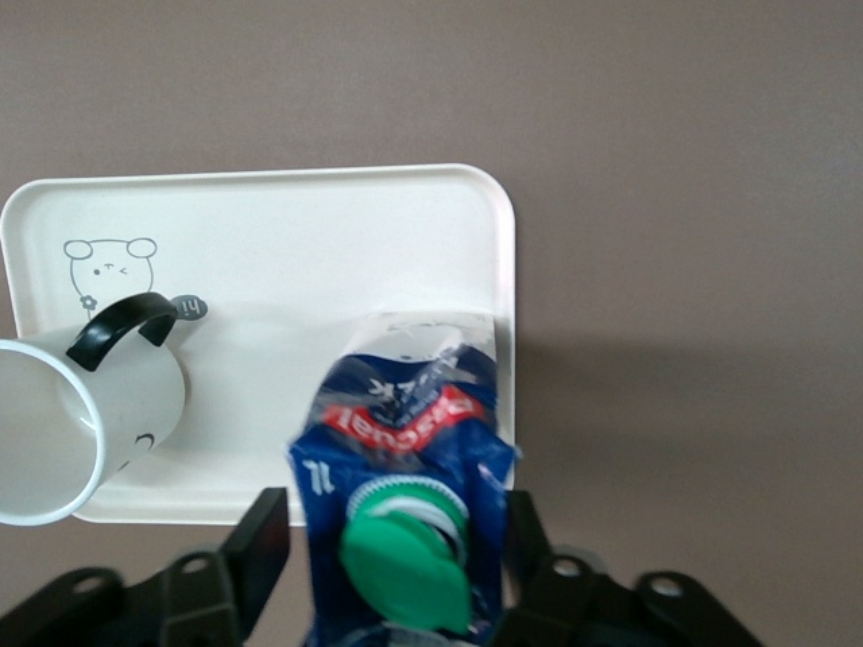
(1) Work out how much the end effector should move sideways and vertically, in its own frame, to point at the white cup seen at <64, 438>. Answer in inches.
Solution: 8.4 in left and 1.0 in down
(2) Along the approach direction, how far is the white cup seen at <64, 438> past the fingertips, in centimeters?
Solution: 15.0 cm
